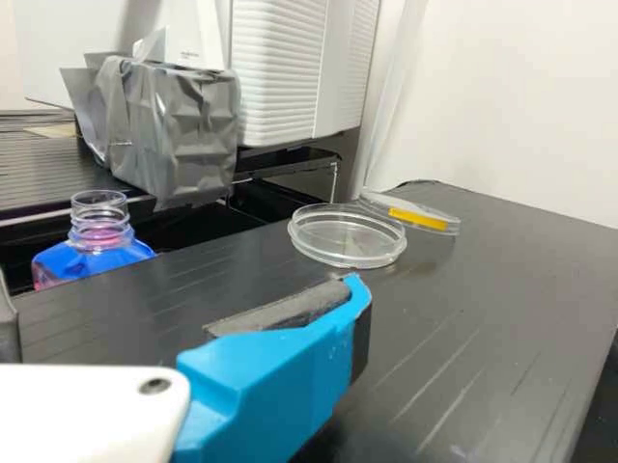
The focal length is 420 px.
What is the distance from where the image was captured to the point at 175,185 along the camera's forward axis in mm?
393

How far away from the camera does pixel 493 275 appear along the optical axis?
31.4 cm

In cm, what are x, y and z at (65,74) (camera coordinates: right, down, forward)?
(-25.7, -16.6, 45.0)

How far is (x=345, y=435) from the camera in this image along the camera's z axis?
0.16 meters

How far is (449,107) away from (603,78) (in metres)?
0.20

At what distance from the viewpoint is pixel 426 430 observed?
16.9 cm

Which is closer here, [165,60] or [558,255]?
[558,255]

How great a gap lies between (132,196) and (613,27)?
0.59 m

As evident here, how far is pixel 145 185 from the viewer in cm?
39.9

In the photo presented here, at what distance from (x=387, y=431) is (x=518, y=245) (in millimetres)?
270

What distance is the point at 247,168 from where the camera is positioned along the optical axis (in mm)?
527

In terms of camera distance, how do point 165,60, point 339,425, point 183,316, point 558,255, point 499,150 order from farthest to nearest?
point 499,150, point 165,60, point 558,255, point 183,316, point 339,425

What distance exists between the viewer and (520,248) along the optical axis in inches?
14.59

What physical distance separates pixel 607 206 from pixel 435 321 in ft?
1.49

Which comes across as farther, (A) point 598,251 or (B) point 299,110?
(B) point 299,110

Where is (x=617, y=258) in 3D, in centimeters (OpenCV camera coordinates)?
(27.1, 2.4, 37.5)

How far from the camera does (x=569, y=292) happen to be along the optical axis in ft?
0.98

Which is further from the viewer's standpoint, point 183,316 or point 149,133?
point 149,133

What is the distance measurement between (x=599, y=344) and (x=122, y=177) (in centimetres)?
40.8

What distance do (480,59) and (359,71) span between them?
0.17 metres

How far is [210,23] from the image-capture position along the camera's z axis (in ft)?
1.23

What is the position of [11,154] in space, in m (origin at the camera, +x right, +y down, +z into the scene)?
(-0.339, -0.088, 0.485)

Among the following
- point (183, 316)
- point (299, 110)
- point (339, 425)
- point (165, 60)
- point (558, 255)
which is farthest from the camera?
point (299, 110)
